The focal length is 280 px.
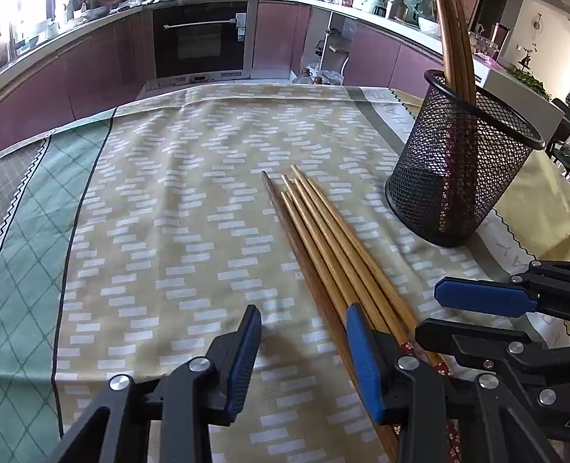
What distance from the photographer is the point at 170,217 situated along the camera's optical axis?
0.533 feet

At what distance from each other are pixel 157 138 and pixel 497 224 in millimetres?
312

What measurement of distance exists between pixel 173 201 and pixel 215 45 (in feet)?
7.532

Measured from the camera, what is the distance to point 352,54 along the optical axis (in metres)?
1.156

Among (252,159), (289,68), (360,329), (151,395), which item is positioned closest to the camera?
(151,395)

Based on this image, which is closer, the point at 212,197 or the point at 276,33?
the point at 212,197

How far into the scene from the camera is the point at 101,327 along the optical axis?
0.113 m

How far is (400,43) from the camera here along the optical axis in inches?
30.97

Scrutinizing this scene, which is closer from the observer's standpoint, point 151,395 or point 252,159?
point 151,395

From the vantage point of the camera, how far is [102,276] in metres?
0.131

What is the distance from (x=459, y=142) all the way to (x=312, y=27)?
2032 mm

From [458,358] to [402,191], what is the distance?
11.9 cm

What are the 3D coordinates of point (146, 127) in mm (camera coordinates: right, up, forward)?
(-131, 98, 225)

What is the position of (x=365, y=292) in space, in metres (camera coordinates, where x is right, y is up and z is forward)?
(0.042, -0.032, 0.137)

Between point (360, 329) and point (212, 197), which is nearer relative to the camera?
point (360, 329)

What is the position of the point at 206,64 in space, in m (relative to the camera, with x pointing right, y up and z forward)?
(-0.675, 1.392, 1.953)

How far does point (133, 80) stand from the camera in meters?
1.609

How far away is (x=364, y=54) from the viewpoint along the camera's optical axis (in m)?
1.052

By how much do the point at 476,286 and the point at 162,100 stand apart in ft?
1.041

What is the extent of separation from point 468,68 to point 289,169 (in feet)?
0.517

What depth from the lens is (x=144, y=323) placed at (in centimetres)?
11.9

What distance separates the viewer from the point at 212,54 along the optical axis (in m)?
1.892

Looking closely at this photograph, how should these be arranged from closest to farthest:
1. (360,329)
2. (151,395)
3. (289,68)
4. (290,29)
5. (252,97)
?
1. (151,395)
2. (360,329)
3. (252,97)
4. (290,29)
5. (289,68)
